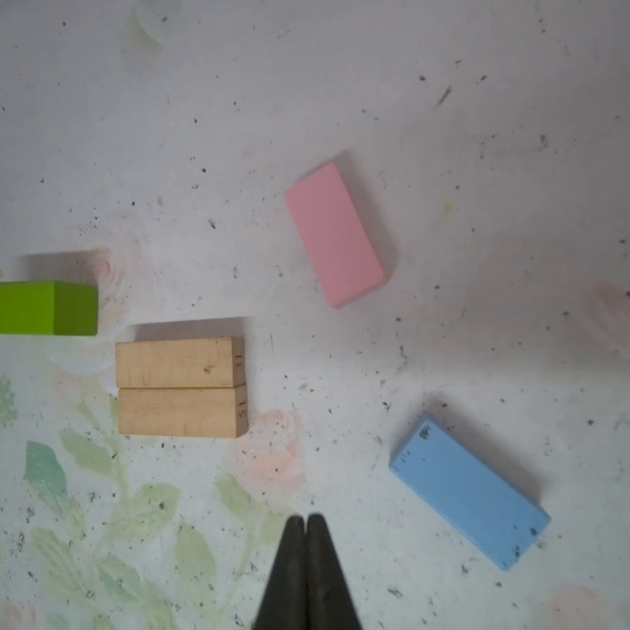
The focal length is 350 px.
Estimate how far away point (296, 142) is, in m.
0.19
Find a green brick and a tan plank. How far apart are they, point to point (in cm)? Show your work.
Green brick: pixel (18, 307), depth: about 20.5 cm
Tan plank: pixel (183, 412), depth: about 19.0 cm
Gap in the image plane: about 11.5 cm
Depth gap = 20.5 - 19.0 = 1.5 cm
Total distance = sqrt(gap in the image plane^2 + depth gap^2) = sqrt(11.5^2 + 1.5^2) = 11.6 cm
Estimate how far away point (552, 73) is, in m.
0.16
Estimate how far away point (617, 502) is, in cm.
14.9
